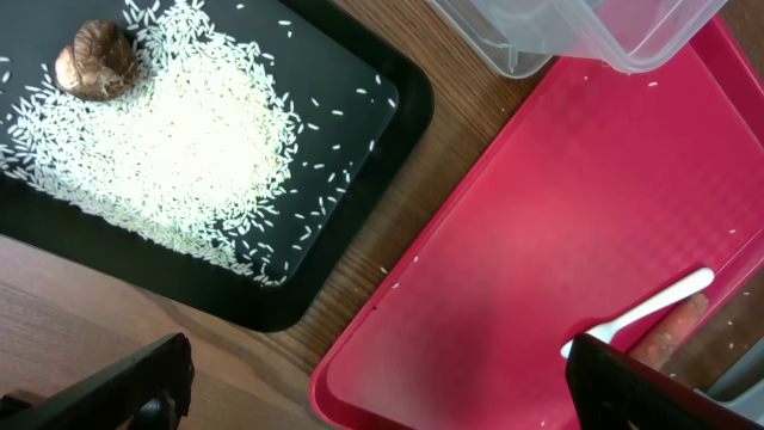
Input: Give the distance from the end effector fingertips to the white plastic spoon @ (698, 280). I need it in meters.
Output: 0.395 meters.
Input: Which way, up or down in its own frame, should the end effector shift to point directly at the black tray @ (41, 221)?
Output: Down.
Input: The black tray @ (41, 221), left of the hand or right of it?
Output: Left.
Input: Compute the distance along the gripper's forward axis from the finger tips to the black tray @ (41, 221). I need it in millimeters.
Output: 124 millimeters.
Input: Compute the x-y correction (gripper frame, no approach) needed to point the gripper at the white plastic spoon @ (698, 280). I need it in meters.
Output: Right 0.294 meters, down 0.138 meters.
